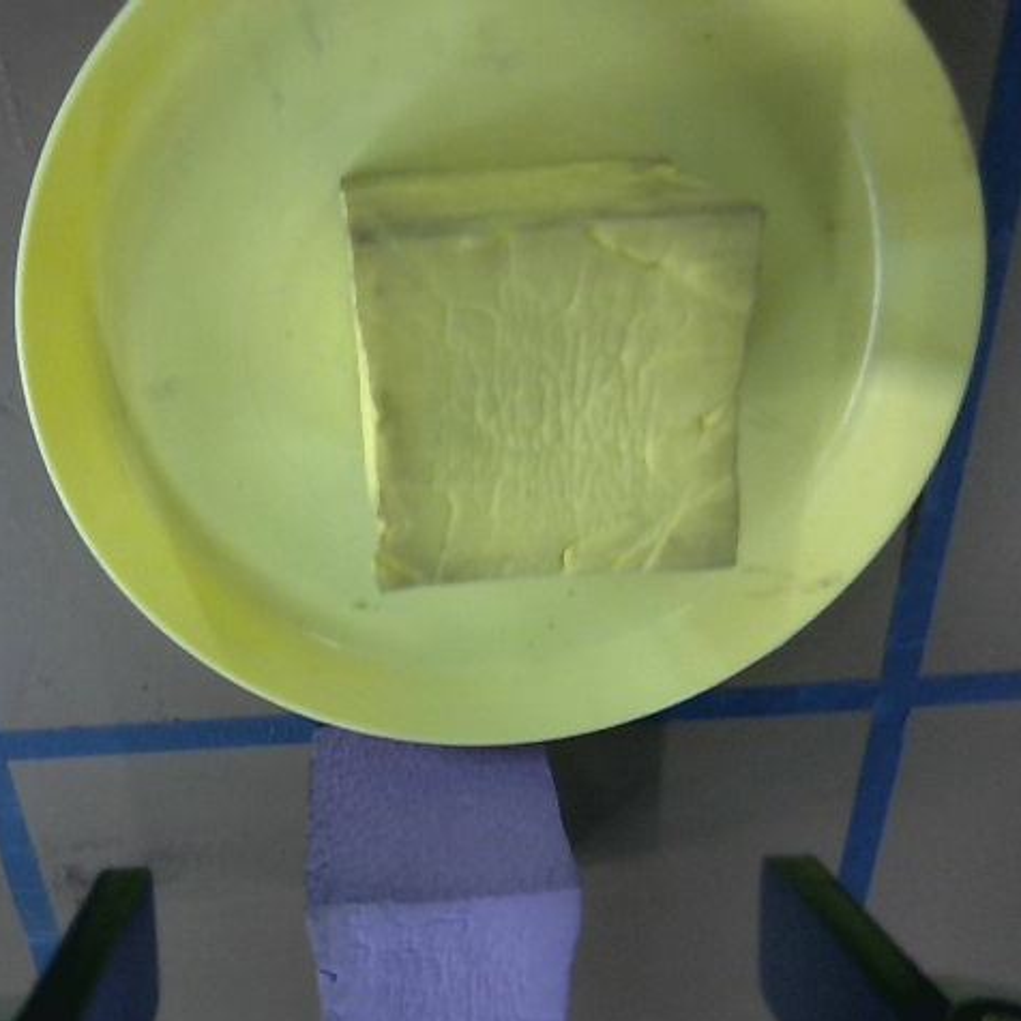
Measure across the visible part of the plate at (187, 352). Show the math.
Actual size ≈ 18.8 cm
Edges: (22, 372), (968, 372)
Size in pixels = 968 - 22 = 946 px
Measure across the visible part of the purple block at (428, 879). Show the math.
Actual size ≈ 5.7 cm
Edges: (307, 879), (578, 879)
Size in pixels = 578 - 307 = 271 px
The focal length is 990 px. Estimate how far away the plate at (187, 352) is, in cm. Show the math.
Depth = focal length · actual size / size in pixels = 990 · 18.8 / 946 = 19.7 cm
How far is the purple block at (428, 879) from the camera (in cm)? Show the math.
Depth = focal length · actual size / size in pixels = 990 · 5.7 / 271 = 20.8 cm
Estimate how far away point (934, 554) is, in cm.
23.8
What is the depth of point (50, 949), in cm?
29.7
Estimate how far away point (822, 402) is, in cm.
21.1
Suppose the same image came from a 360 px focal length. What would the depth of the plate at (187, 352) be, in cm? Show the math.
Depth = focal length · actual size / size in pixels = 360 · 18.8 / 946 = 7.2 cm
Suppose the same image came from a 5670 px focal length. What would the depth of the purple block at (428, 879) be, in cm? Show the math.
Depth = focal length · actual size / size in pixels = 5670 · 5.7 / 271 = 119.3 cm
